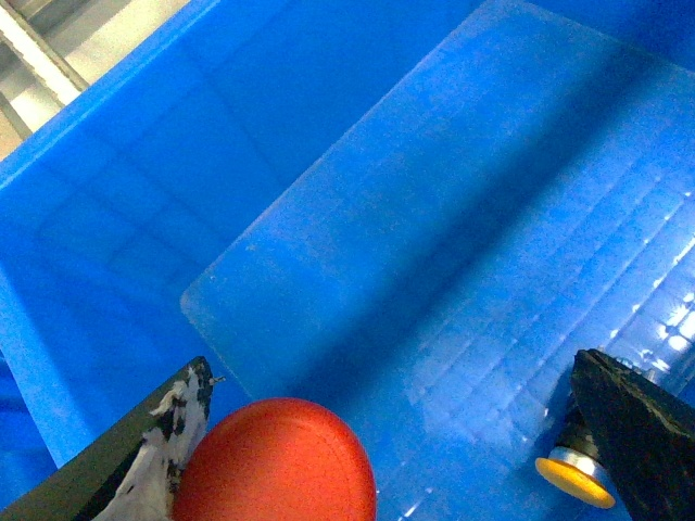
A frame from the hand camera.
Operator: Relative to my fingertips, how far to the side is the red button near [277, 461]? A rough figure will do.
Robot: Left: 2 cm.
Operator: depth of the red button near [277, 461]
A rough figure will do.
Robot: Approximately 8 cm.
